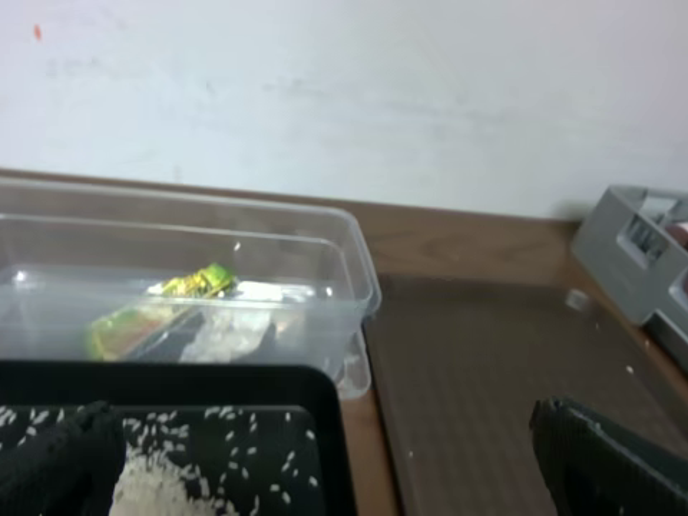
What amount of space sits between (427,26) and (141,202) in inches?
14.62

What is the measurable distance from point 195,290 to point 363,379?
0.165 metres

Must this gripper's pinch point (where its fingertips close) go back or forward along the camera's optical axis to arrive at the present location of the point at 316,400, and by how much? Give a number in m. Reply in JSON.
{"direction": "forward", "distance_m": 0.264}

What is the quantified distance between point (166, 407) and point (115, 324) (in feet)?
0.271

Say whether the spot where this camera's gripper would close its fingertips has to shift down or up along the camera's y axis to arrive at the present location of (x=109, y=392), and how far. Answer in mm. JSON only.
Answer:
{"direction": "down", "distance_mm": 64}

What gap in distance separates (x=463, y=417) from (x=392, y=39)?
411 millimetres

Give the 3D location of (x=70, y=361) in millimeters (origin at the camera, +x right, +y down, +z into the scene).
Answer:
(-187, 71, 309)

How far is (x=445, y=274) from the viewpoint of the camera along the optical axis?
55.6 centimetres

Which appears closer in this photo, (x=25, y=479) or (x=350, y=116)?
(x=25, y=479)

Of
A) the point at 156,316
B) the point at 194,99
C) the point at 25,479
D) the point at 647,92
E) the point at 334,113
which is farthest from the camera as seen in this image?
the point at 647,92

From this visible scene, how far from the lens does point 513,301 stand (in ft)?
1.768

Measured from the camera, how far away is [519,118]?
2.034 ft

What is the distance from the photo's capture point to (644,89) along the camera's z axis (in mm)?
623

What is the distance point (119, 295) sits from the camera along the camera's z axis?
28.4cm

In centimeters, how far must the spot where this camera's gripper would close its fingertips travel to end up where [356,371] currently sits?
31.6

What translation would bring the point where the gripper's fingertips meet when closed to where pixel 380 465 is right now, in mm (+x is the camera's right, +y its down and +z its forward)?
(32, 119, 250)

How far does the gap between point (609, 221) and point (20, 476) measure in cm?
66.9

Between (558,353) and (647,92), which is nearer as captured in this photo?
(558,353)

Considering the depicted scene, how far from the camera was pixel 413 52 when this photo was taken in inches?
21.50

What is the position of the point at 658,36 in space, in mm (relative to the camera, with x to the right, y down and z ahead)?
(385, -272, 583)

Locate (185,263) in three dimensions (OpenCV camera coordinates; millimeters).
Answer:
(-151, 5, 437)

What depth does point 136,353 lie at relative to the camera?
0.323m

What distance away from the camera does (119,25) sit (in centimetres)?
47.8

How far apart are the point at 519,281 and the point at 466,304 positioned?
0.102 metres

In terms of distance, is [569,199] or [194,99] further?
[569,199]

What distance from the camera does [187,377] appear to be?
0.341 metres

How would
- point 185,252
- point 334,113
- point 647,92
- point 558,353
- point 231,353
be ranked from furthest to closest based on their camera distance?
point 647,92
point 334,113
point 558,353
point 185,252
point 231,353
